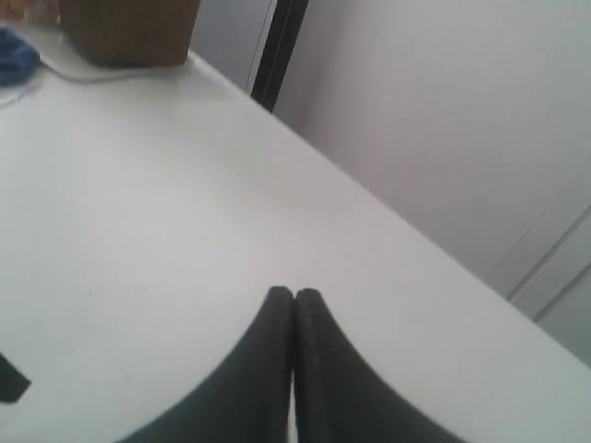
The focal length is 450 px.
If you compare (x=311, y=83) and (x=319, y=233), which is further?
(x=311, y=83)

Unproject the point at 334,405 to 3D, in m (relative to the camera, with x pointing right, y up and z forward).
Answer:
(0.006, -0.030, 0.068)

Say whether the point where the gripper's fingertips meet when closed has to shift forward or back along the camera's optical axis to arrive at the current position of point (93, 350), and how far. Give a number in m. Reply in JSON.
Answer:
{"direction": "forward", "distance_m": 0.213}

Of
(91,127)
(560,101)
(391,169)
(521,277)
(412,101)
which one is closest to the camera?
(91,127)

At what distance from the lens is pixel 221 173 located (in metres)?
0.561

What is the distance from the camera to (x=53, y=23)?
27.46 inches

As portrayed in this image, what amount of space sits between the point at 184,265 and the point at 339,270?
0.166 meters

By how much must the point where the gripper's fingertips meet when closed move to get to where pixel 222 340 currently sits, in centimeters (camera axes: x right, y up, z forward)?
(-5.8, -8.1, 25.3)

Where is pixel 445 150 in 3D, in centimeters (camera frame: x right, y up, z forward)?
(35.0, 11.8, 105.6)

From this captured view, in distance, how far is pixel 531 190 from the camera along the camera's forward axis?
37.21 inches

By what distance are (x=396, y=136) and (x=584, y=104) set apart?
40.4 cm

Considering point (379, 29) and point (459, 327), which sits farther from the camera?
point (379, 29)

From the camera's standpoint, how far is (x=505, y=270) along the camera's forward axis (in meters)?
1.014

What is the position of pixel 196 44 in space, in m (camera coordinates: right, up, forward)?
(-0.307, 0.493, 1.435)

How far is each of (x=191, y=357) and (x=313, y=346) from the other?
293 millimetres

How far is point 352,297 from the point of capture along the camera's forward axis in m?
0.465

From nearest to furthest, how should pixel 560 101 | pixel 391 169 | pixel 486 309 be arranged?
pixel 486 309 < pixel 560 101 < pixel 391 169

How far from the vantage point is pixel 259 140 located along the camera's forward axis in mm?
659

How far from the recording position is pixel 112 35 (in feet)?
2.173

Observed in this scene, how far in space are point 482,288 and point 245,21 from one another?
1021mm

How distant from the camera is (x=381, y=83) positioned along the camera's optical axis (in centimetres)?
113.5

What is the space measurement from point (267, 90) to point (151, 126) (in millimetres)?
826

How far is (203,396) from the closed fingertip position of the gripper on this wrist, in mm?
53

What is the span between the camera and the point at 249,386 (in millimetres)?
72

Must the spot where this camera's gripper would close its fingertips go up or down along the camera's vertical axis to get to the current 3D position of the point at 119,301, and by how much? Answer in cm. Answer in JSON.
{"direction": "down", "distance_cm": 4.9}

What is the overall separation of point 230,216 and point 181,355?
0.182m
